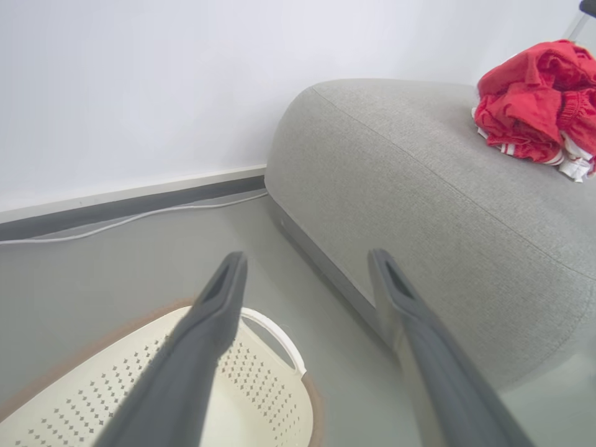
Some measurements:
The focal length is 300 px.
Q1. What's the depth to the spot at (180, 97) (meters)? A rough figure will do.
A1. about 0.59 m

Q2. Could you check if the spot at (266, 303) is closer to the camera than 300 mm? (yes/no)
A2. no

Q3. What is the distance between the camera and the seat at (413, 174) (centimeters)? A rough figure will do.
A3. about 40 cm

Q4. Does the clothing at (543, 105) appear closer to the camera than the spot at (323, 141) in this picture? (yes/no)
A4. yes

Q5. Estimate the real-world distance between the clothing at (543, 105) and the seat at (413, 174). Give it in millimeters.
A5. about 188 mm

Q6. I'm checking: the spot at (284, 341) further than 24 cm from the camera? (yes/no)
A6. yes

